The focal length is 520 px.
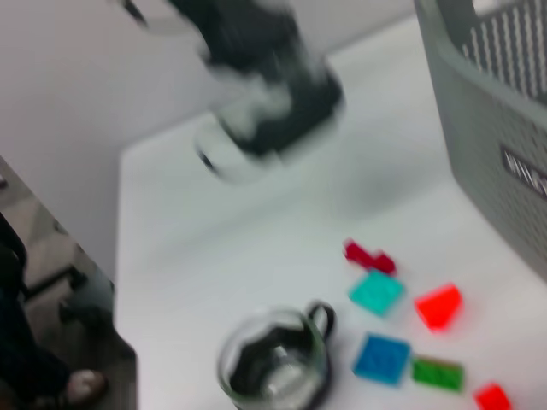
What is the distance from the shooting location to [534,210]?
32.8 centimetres

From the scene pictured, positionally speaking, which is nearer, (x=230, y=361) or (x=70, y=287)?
(x=230, y=361)

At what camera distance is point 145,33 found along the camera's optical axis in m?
0.72

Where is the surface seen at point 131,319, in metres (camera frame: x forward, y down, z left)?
(0.498, 0.107, 0.141)

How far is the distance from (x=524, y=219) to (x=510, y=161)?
0.147 ft

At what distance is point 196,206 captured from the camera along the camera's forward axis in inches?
24.06

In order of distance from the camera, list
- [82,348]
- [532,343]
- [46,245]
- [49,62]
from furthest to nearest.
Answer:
[46,245]
[82,348]
[49,62]
[532,343]

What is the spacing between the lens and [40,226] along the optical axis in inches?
87.20

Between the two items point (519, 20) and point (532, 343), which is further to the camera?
point (519, 20)

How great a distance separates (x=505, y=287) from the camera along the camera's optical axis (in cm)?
37.7

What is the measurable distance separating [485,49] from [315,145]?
223 mm

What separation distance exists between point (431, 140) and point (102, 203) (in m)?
0.56

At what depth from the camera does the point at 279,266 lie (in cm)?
47.8

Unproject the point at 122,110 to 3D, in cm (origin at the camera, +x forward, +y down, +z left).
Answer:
(77.6, -14.5, 23.3)

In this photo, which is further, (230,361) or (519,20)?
(519,20)

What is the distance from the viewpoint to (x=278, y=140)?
0.37 metres

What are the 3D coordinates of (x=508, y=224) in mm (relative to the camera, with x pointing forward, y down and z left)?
(381, 12, -167)

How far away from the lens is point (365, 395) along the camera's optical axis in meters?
0.35

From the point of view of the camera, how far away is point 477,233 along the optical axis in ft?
1.40

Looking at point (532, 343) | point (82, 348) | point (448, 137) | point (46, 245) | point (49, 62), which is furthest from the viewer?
point (46, 245)

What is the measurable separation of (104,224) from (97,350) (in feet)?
2.93

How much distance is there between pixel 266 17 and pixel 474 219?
0.24m

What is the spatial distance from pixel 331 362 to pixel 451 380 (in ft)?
0.28
